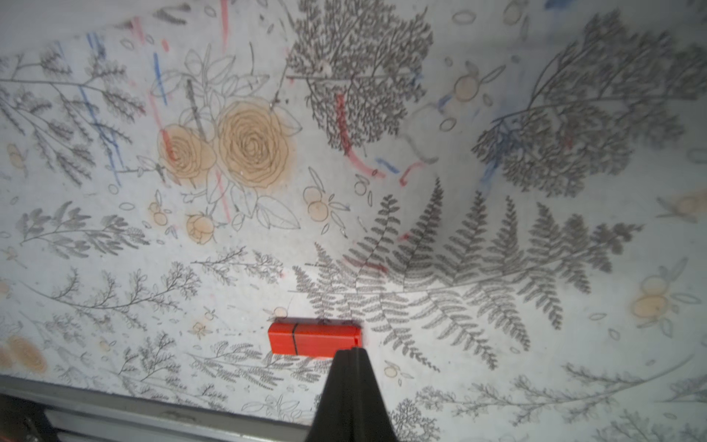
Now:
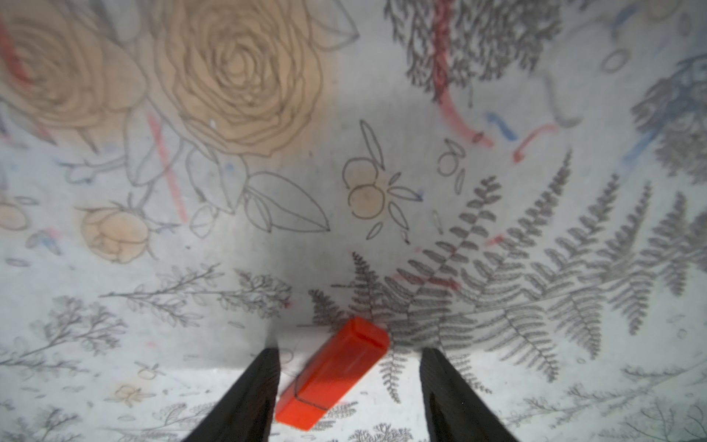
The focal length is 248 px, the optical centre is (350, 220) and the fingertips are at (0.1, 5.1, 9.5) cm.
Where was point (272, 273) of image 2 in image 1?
[272, 254]
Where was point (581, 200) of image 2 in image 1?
[459, 209]
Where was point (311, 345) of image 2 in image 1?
[297, 306]
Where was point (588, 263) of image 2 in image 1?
[484, 257]
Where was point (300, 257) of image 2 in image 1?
[285, 244]
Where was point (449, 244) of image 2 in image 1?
[373, 239]
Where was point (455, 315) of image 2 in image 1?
[389, 293]
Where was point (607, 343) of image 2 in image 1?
[534, 334]
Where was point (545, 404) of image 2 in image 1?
[495, 393]
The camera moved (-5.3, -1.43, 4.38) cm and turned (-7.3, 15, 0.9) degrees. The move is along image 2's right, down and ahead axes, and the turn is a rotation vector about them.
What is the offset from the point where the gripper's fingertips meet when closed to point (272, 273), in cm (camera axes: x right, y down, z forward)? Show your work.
Match in image 1: (272, 254)
Lens distortion: small
With the camera's turn undone = (272, 254) rotated by (7.3, -15, -0.9) degrees = (194, 226)
Parallax in x = 194 - 272 = -78 px
Pixels from centre = 194 - 350 = -156 px
Depth = (focal length * move right - pixels from centre * move ahead) / parallax = (248 * (-5.3) - (-156) * 4.38) / (-78) = (-1314.4 - (-683.28)) / (-78) = -631.12 / (-78) = 8.1 cm
Right of the camera = (x - centre x) * depth / focal length = (272 - 350) * 8.1 / 248 = -2.5 cm
Down from the camera = (y - centre y) * depth / focal length = (273 - 220) * 8.1 / 248 = 1.7 cm
From the fingertips = (right, down, depth) - fingertips = (-2.5, 1.7, 8.1) - (0.1, 5.1, 9.5) = (-2.6, -3.4, -1.4) cm
Between the fingers? no
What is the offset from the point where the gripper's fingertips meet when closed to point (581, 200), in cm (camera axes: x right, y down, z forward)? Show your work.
Match in image 1: (459, 209)
Lens distortion: small
With the camera's turn undone = (459, 209) rotated by (7.3, -15, -0.9) degrees = (389, 178)
Parallax in x = 389 - 581 = -192 px
Pixels from centre = 389 - 350 = 39 px
Depth = (focal length * move right - pixels from centre * move ahead) / parallax = (248 * (-5.3) - 39 * 4.38) / (-192) = (-1314.4 - 170.82) / (-192) = -1485.22 / (-192) = 7.7 cm
Right of the camera = (x - centre x) * depth / focal length = (581 - 350) * 7.7 / 248 = 7.2 cm
Down from the camera = (y - centre y) * depth / focal length = (200 - 220) * 7.7 / 248 = -0.6 cm
From the fingertips = (right, down, depth) - fingertips = (7.2, -0.6, 7.7) - (0.1, 5.1, 9.5) = (7.1, -5.7, -1.8) cm
Between the fingers? no
